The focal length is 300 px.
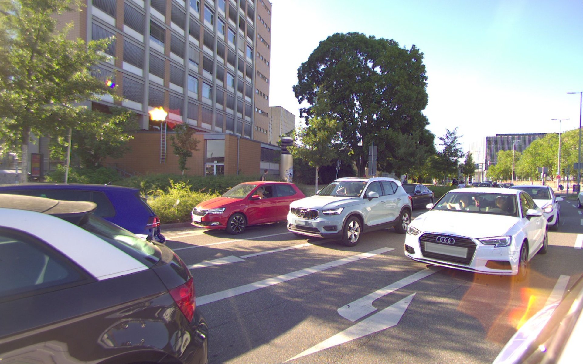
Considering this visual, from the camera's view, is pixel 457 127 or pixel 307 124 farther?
pixel 457 127

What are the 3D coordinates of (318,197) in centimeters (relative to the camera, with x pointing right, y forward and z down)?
(77, 748, 45)

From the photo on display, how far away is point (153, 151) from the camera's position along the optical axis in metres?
28.9

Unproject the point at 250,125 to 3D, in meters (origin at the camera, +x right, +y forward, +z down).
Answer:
(-7.31, 58.62, -9.89)

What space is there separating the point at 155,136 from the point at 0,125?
72.1 feet

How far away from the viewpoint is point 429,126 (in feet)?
123

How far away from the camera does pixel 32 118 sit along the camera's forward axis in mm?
7284

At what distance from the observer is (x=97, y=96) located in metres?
9.86

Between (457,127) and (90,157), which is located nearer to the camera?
(90,157)

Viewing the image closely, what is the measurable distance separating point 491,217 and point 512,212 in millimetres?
1189

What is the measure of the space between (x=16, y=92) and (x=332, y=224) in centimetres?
825

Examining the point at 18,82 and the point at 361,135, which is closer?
the point at 18,82

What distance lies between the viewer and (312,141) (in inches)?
588

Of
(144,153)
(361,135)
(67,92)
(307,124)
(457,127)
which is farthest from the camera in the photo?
(361,135)

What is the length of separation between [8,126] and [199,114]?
3700cm

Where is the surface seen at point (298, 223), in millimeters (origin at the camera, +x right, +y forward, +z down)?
(256, 7204, 1034)

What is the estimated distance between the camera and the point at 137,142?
29.3 metres

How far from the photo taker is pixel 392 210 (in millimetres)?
8374

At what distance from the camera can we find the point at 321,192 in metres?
8.53

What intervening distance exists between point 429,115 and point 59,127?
35.1m

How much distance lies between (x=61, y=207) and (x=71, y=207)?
263mm

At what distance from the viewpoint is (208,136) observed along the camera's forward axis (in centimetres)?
2766

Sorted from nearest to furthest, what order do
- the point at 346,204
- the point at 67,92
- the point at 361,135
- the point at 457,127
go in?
the point at 346,204 → the point at 67,92 → the point at 457,127 → the point at 361,135
